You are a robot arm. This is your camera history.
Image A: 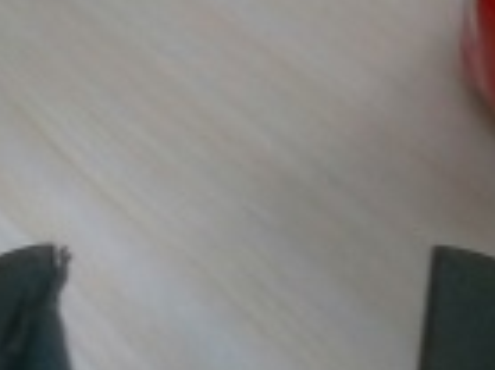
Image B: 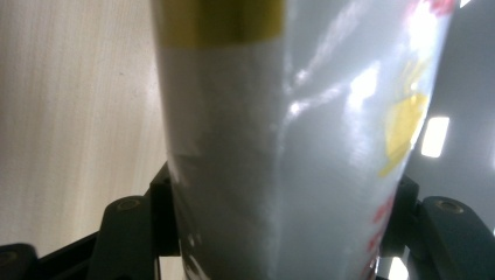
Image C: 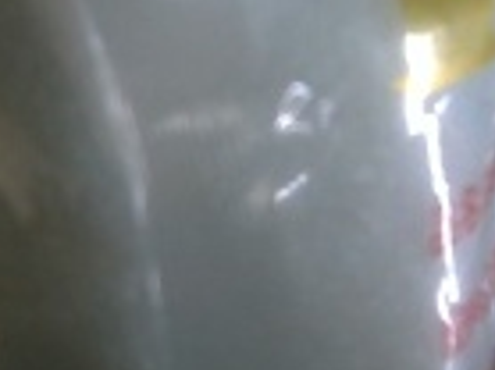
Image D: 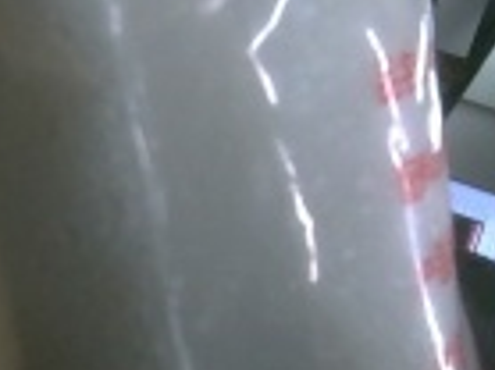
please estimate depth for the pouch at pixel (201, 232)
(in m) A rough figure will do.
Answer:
The distance between the camera and the pouch at pixel (201, 232) comes out to 0.07 m.
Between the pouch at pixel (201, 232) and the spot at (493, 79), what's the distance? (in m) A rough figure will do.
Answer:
Measured point to point, the pouch at pixel (201, 232) and the spot at (493, 79) are 4.44 m apart.
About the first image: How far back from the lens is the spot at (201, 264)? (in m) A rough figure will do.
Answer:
From the lens, the spot at (201, 264) is about 0.16 m away.
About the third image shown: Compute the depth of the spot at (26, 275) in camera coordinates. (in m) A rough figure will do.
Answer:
The estimated depth of the spot at (26, 275) from the camera is 0.05 m.
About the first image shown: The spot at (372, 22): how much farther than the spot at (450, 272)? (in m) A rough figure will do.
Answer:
The spot at (372, 22) is farther from the camera than the spot at (450, 272) by 0.12 m.
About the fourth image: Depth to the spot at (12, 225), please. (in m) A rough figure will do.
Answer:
Judging by eye, the spot at (12, 225) is 0.07 m from the camera.
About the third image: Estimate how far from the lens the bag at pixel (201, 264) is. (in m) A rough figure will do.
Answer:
Judging by eye, the bag at pixel (201, 264) is 0.06 m from the camera.
